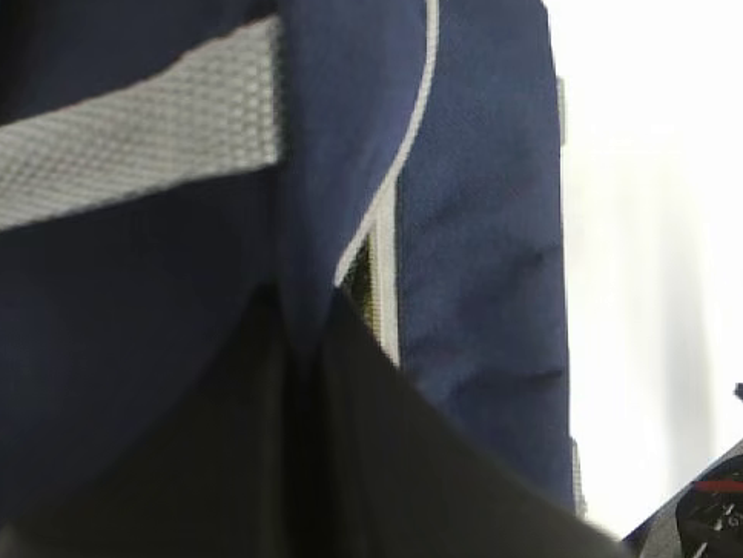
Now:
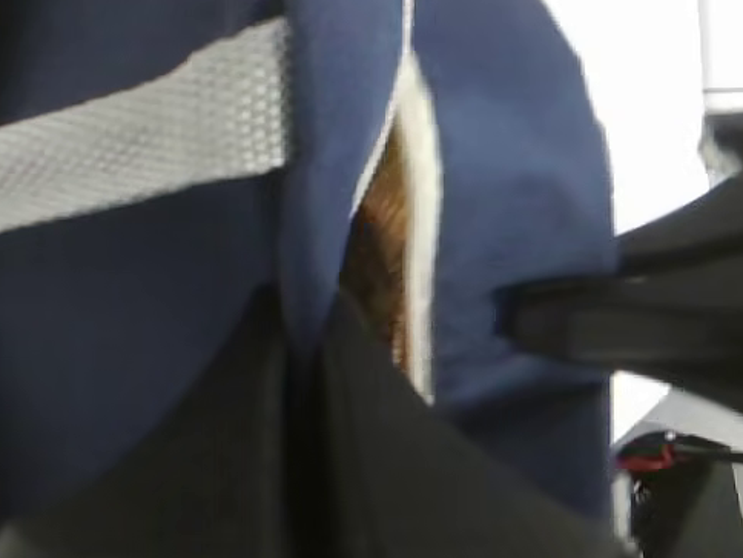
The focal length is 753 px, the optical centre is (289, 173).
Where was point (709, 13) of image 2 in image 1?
out of view
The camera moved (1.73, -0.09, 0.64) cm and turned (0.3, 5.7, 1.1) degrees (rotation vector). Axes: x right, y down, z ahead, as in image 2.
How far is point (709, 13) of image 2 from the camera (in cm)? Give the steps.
In image 1: out of view, so can't triangulate
Depth ≈ 76.3 cm
